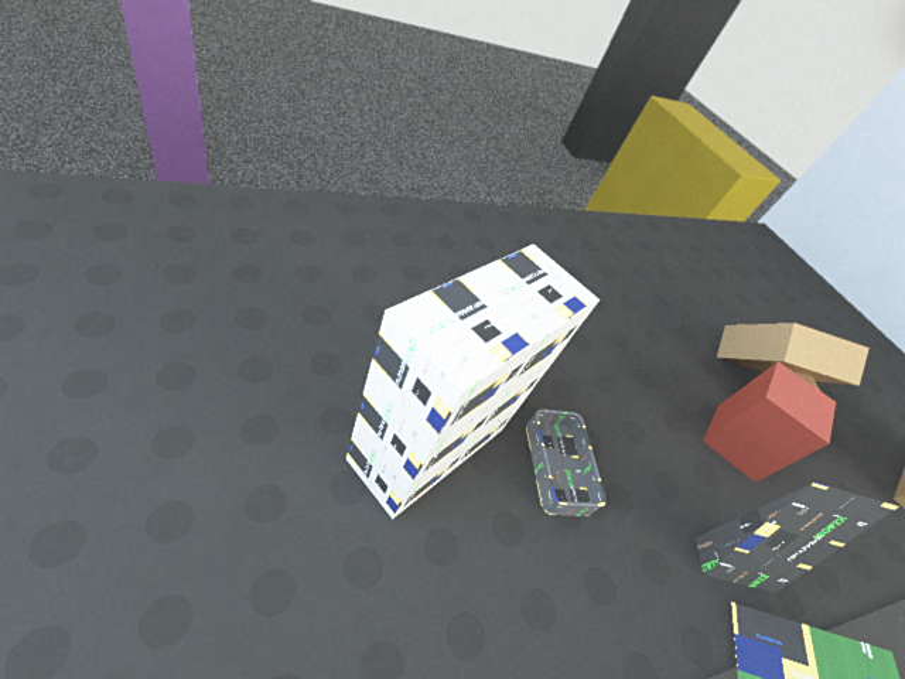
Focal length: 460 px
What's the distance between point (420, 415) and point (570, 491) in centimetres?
20.7 centimetres.
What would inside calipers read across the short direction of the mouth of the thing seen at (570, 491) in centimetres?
4.4 centimetres.
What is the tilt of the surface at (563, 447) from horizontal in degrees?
0°.
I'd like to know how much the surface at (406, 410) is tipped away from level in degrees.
90°.
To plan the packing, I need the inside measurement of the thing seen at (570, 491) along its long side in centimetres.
8.3 centimetres.
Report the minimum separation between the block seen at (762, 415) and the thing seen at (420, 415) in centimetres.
23.0 centimetres.
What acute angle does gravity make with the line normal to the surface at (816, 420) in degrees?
0°.
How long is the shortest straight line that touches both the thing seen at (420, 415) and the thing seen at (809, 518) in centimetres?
19.4 centimetres.
